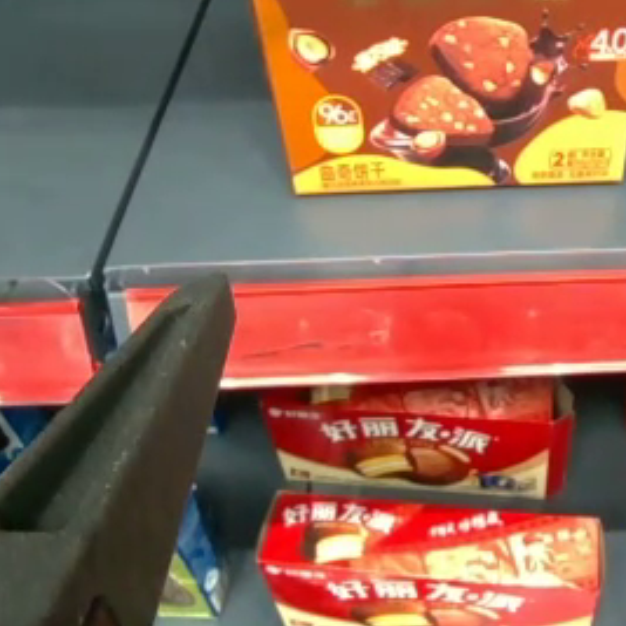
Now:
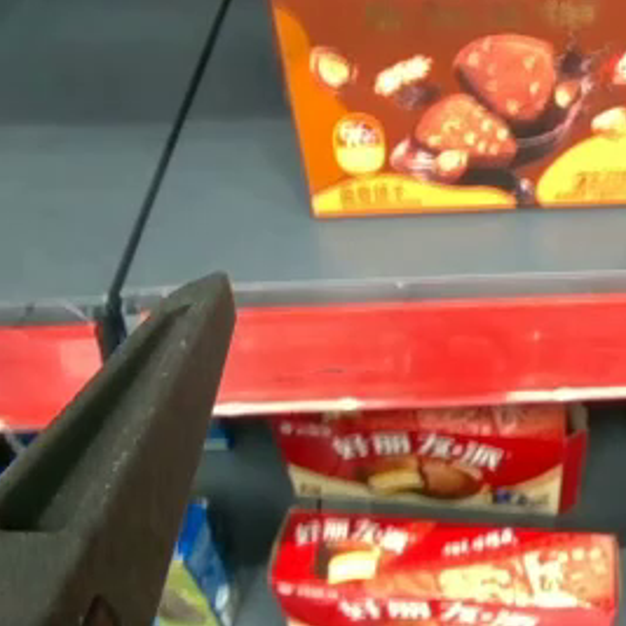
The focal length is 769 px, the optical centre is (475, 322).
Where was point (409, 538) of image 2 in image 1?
[396, 519]
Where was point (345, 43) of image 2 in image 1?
[323, 23]
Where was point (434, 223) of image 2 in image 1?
[414, 201]
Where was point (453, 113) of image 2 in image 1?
[430, 93]
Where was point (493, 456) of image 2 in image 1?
[480, 440]
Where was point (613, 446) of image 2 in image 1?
[599, 430]
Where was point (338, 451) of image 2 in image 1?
[327, 434]
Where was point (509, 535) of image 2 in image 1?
[495, 517]
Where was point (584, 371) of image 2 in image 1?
[568, 346]
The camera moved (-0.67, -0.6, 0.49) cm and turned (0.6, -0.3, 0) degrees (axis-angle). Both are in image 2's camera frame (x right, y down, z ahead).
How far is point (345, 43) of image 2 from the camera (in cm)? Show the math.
Match in image 1: (323, 23)
Lens distortion: small
With the camera's turn undone = (323, 23) rotated by (-0.6, 0.3, 0) degrees = (328, 33)
Disparity in x = 328 - 345 = -17 px
Pixels from centre = 328 - 475 = -147 px
Depth = (focal length * move right - pixels from centre * move ahead) / disparity = (769 * (-0.67) - (-147) * 0.49) / (-17) = (-515.23 - (-72.03)) / (-17) = -443.2 / (-17) = 26.1 cm
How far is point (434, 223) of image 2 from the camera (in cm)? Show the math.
Match in image 1: (414, 201)
Lens distortion: small
With the camera's turn undone = (414, 201) rotated by (-0.6, 0.3, 0) degrees = (418, 209)
Disparity in x = 418 - 434 = -16 px
Pixels from centre = 418 - 475 = -57 px
Depth = (focal length * move right - pixels from centre * move ahead) / disparity = (769 * (-0.67) - (-57) * 0.49) / (-16) = (-515.23 - (-27.93)) / (-16) = -487.3 / (-16) = 30.5 cm
